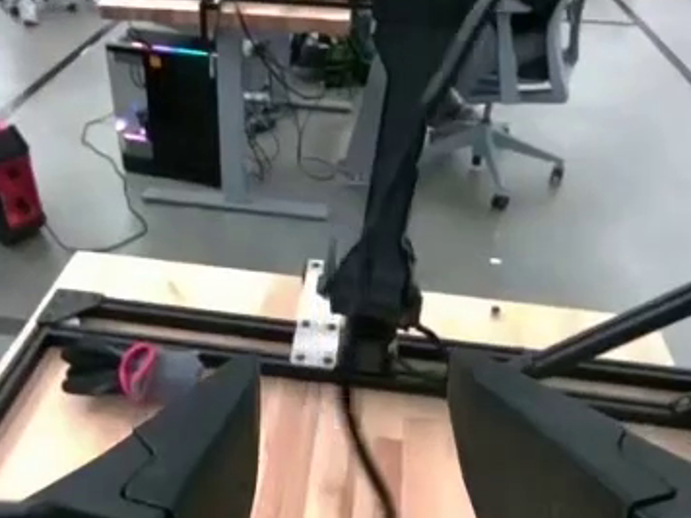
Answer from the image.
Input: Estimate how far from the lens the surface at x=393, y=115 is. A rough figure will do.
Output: 54 centimetres
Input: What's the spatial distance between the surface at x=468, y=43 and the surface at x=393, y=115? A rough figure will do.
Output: 8 centimetres
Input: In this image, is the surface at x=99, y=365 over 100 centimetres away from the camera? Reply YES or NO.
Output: NO
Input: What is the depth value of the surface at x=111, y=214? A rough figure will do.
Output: 226 centimetres
